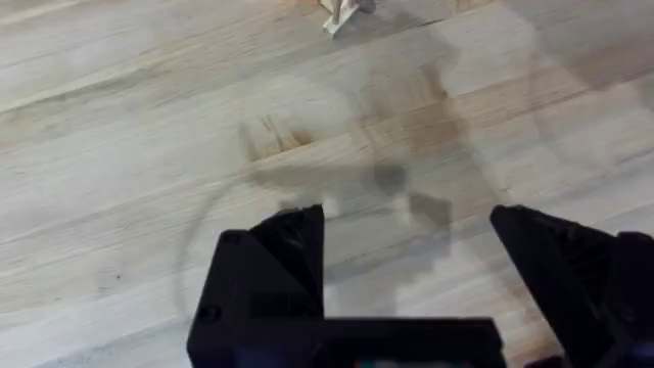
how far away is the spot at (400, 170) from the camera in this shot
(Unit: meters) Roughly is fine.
Approximately 0.43 m.
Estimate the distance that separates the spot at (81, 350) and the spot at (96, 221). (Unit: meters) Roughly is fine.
Approximately 0.14 m.
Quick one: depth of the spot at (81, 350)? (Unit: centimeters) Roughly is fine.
Approximately 41 cm.
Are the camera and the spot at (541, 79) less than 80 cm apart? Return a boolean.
True
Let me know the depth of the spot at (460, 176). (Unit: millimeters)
Approximately 428 mm.
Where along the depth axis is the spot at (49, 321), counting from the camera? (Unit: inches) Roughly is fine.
Approximately 16 in.
